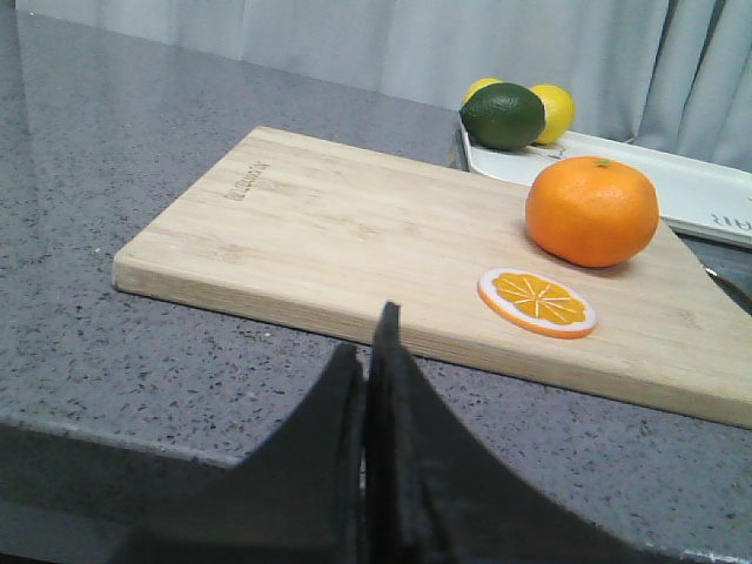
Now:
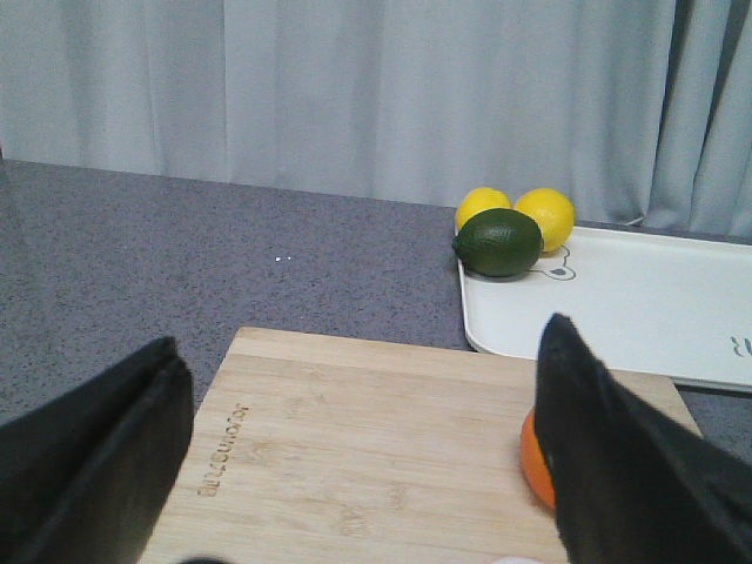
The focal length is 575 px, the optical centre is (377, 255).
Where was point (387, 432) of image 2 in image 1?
[399, 198]
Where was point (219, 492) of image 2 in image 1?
[244, 199]
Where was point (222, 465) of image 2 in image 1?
[246, 188]
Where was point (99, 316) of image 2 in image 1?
[117, 108]
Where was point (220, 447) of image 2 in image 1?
[243, 179]
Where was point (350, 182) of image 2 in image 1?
[359, 74]
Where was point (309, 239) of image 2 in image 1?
[319, 103]
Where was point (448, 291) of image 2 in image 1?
[452, 153]
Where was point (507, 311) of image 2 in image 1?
[507, 169]
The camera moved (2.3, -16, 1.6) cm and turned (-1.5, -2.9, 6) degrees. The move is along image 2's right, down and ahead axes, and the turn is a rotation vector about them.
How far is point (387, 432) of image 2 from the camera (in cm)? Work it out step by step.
Same point in image 1: (399, 198)
Lens distortion: small
With the camera's turn undone = (399, 198) rotated by (1.5, 2.9, -6) degrees = (421, 179)
Shift in y = 179 - 432 = -253 px
Pixels from centre = 179 - 255 = -76 px
Depth = (focal length · move down - pixels from centre · move ahead) / shift = (575 · (-16) - (-76) · 1.6) / (-253) = (-9200 - (-121.6)) / (-253) = -9078.4 / (-253) = 35.9 cm
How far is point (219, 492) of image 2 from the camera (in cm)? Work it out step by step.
Same point in image 1: (244, 199)
Lens distortion: small
With the camera's turn undone = (244, 199) rotated by (1.5, 2.9, -6) degrees = (268, 197)
Shift in y = 197 - 492 = -295 px
Pixels from centre = 197 - 255 = -58 px
Depth = (focal length · move down - pixels from centre · move ahead) / shift = (575 · (-16) - (-58) · 1.6) / (-295) = (-9200 - (-92.8)) / (-295) = -9107.2 / (-295) = 30.9 cm
